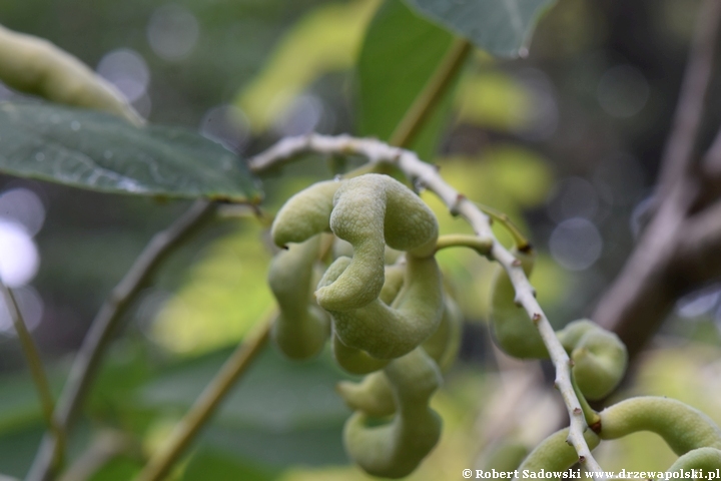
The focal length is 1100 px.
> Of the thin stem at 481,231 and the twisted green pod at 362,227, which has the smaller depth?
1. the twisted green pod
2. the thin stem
1. the twisted green pod
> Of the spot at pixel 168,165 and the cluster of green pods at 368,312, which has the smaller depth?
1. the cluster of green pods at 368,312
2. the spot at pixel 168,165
1. the cluster of green pods at 368,312
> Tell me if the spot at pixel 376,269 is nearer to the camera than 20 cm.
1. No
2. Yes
1. No
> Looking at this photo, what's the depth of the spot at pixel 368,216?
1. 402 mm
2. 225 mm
1. 402 mm
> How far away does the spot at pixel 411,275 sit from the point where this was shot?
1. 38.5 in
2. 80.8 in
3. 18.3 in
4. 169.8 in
3. 18.3 in
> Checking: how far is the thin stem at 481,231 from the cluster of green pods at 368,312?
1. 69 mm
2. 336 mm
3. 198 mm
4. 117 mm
1. 69 mm
